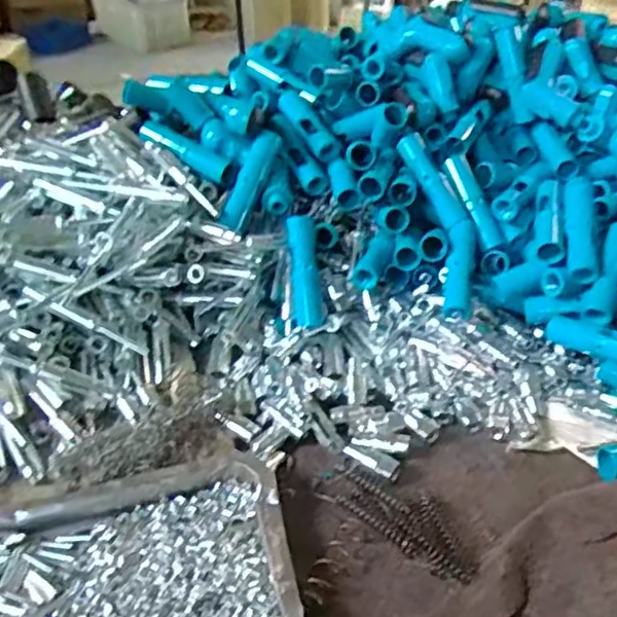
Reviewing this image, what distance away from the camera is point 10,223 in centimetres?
63.8

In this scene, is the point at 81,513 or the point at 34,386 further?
the point at 34,386

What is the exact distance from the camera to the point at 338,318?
2.264 ft

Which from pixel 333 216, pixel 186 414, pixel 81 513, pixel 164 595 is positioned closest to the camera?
pixel 164 595

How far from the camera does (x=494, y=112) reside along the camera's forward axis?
0.834 meters

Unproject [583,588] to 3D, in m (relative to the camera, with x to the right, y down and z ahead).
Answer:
(0.193, 0.197, 0.424)

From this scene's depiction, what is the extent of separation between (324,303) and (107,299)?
8.94 inches

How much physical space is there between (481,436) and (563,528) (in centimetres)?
13.3

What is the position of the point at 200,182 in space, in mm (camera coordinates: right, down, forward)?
(-119, -140, 708)

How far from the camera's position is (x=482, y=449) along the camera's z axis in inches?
22.16

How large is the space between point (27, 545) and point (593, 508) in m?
0.425

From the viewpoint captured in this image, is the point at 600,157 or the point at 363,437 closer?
the point at 363,437

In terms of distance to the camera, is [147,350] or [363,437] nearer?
[363,437]

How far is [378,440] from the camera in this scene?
0.554 meters

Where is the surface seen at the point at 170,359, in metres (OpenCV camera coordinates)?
(-0.144, 0.053, 0.669)

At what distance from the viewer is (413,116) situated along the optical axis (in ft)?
2.484

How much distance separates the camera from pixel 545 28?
2.873 feet

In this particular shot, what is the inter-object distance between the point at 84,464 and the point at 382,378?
0.905 feet

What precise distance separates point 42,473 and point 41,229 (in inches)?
8.94

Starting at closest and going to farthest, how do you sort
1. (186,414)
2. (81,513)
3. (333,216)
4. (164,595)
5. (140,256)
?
(164,595) → (81,513) → (186,414) → (140,256) → (333,216)

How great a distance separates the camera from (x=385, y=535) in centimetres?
48.8

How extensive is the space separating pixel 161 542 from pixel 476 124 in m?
0.596

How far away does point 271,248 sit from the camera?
69.8 centimetres
